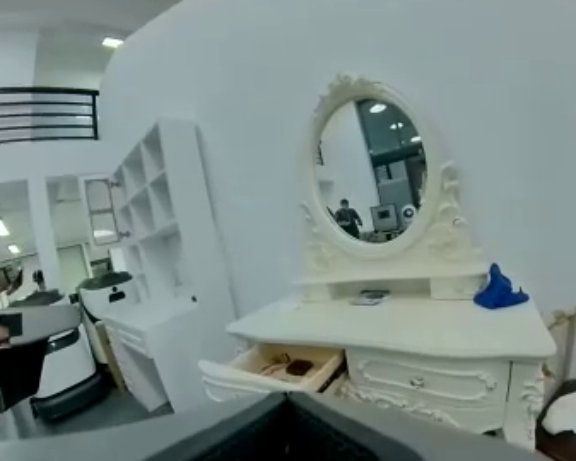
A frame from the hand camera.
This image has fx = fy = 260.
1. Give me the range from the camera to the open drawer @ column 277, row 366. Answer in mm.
798mm
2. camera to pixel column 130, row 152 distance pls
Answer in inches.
68.5in
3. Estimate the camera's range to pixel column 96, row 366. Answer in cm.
201.5cm
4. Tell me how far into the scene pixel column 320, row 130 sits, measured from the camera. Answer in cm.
105.6cm
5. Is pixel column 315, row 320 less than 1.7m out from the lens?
yes
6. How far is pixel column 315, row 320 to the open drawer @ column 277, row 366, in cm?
20.6cm
